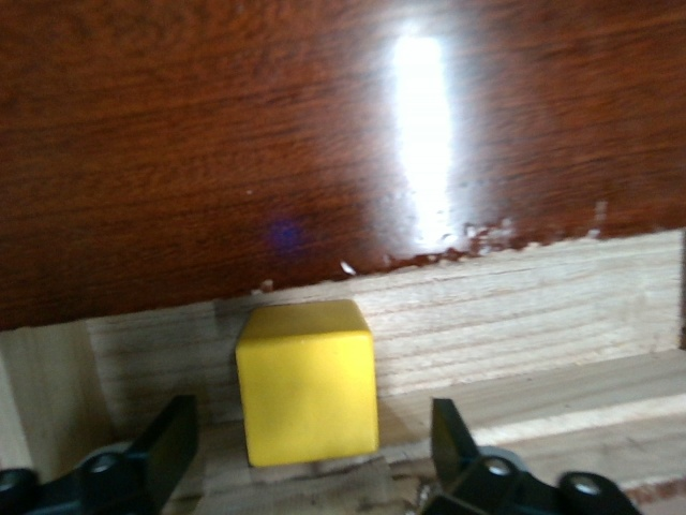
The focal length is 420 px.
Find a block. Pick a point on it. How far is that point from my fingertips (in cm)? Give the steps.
Where the fingertips would meet: at (318, 410), depth ≈ 16.4 cm
Block: at (307, 381), depth ≈ 14.9 cm
Forward = object depth - fingertip depth = 14.9 - 16.4 = -1.5 cm
Right of the fingertips ≈ -0.3 cm
Down from the fingertips ≈ -1.6 cm
Straight-line distance = sqrt(forward^2 + right^2 + down^2) = sqrt((-1.5)^2 + (-0.3)^2 + (-1.6)^2) = 2.2 cm
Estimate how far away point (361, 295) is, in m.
0.20
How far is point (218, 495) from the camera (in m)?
0.16
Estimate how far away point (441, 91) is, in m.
0.10
